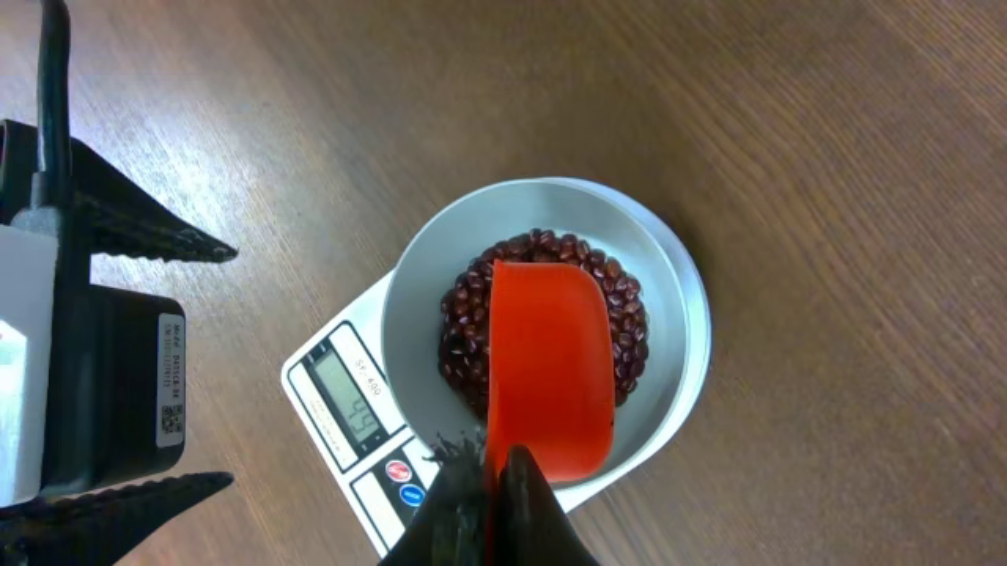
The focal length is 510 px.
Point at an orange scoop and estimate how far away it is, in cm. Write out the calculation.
Pixel: (551, 338)
Edges: (490, 370), (611, 373)
Span in the image = sqrt((611 - 490)**2 + (373 - 370)**2) = 121 px
Physical span ~ 2.6 cm
Depth = focal length * physical span / span in the image = 510 * 2.6 / 121 = 11.0 cm
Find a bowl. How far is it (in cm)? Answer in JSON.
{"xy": [512, 206], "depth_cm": 21.9}
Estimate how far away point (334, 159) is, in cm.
32.4
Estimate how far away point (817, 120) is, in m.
0.259
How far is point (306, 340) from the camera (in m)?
0.315
